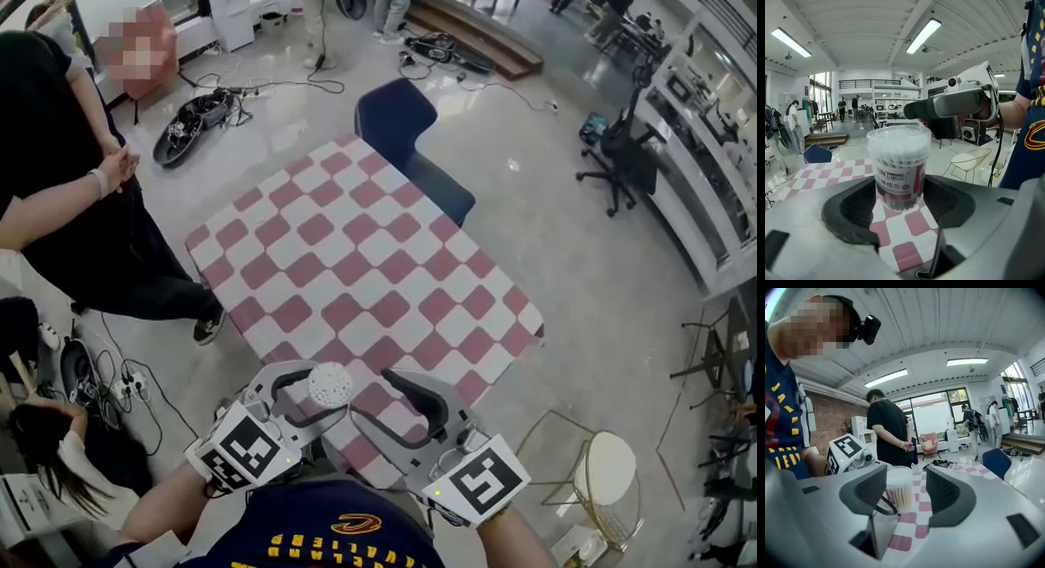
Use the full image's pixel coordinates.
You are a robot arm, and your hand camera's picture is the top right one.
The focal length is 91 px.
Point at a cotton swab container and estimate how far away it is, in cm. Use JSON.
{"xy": [899, 161], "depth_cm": 6.4}
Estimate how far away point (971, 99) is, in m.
0.082
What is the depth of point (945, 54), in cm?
224.7
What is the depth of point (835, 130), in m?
3.454
